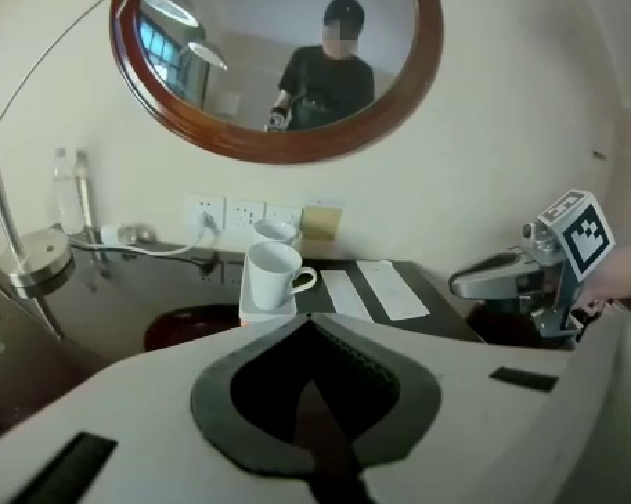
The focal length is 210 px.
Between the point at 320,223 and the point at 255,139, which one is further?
the point at 320,223

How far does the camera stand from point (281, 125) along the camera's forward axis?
0.377 m

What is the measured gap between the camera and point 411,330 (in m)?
0.426

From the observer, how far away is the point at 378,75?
1.175ft

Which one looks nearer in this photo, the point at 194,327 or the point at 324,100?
the point at 194,327

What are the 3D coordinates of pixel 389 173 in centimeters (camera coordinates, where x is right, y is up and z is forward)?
(19.8, 20.0, 50.5)

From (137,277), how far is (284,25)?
610 millimetres

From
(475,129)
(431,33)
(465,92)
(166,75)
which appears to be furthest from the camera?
(475,129)

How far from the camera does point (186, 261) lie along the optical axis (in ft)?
1.468

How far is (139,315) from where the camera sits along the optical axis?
0.982 ft

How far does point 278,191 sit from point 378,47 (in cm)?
41.9

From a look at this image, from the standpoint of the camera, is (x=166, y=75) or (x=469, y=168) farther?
(x=469, y=168)

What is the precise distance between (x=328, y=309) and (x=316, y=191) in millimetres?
272

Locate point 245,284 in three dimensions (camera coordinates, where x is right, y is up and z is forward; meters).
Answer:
(-0.130, -0.064, 0.385)

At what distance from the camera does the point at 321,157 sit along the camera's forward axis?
42.6cm

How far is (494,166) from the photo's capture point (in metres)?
0.575

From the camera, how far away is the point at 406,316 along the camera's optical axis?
45.9 cm

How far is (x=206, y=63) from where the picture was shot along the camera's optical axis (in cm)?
27.7

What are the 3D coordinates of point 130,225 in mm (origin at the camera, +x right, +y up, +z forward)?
(-482, 49, 433)

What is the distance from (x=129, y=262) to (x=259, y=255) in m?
0.326

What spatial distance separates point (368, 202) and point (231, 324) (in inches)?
16.97

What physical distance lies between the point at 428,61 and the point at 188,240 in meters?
0.771

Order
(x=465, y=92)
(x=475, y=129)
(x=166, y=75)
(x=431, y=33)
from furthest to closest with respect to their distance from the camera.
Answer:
(x=475, y=129) → (x=465, y=92) → (x=431, y=33) → (x=166, y=75)
